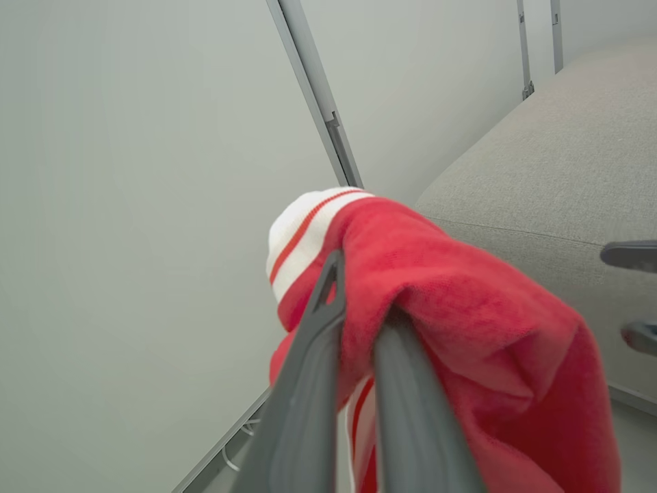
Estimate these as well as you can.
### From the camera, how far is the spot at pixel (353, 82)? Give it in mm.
763 mm

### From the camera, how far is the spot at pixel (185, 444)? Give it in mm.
647 mm

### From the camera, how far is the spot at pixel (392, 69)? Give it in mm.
838 mm

